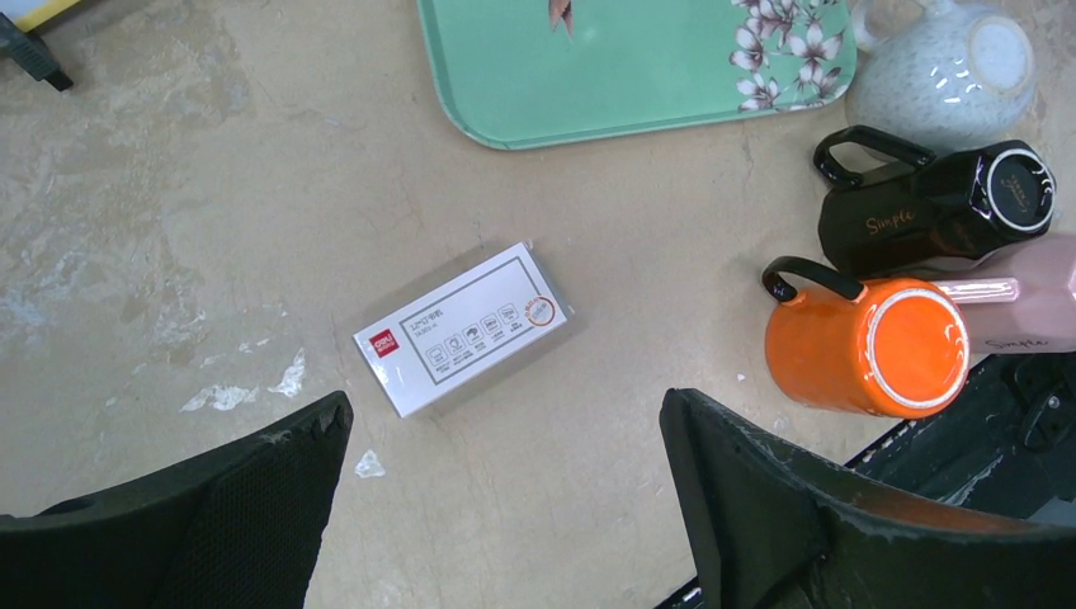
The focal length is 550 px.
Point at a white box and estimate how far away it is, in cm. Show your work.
Position in the image: (463, 327)
Endpoints: (377, 377), (547, 282)
Apparent size = √((547 − 377)² + (377 − 282)²) = 195 px
Real size ≈ 11.0 cm
Depth = focal length × real size / apparent size = 550 × 11.0 / 195 = 31.0 cm
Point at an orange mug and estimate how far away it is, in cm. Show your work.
Position in the image: (869, 349)
Endpoints: (849, 412), (873, 280)
Apparent size = √((873 − 849)² + (412 − 280)²) = 134 px
Real size ≈ 8.1 cm
Depth = focal length × real size / apparent size = 550 × 8.1 / 134 = 33.2 cm
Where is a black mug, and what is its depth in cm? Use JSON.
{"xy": [933, 209], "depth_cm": 31.4}
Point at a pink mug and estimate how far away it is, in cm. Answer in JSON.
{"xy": [1034, 298], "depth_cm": 32.1}
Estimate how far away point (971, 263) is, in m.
0.328
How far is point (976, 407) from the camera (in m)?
0.413
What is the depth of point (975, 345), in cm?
37.2
